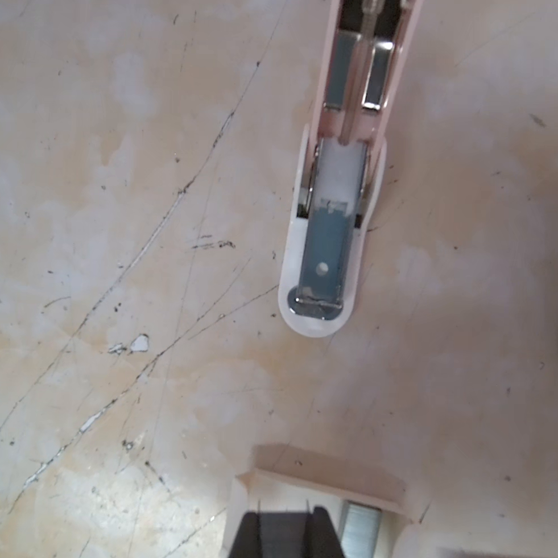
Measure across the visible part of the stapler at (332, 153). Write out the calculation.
Physical size ≈ 2.8 cm
Edges: (301, 146), (384, 165)
Size in the image = √((384 - 301)² + (165 - 146)²) = 85 px
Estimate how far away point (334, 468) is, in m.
0.142
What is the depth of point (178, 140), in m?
0.147
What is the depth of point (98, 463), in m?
0.143
